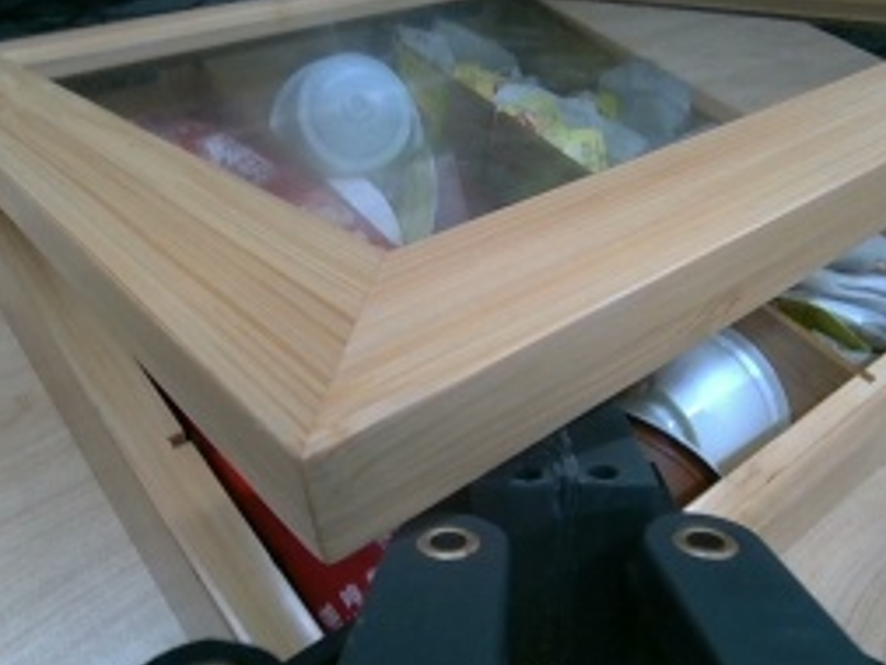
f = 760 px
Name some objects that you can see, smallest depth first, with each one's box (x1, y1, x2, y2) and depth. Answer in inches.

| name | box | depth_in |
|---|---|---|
| red packet | [182, 416, 385, 630] | 5.2 |
| yellow packet | [777, 298, 872, 354] | 8.0 |

